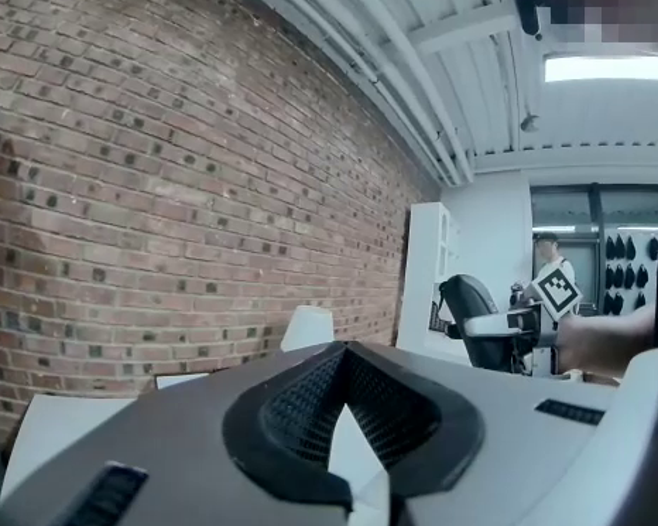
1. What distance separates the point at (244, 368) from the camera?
90 millimeters
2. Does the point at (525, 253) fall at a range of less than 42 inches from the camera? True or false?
False
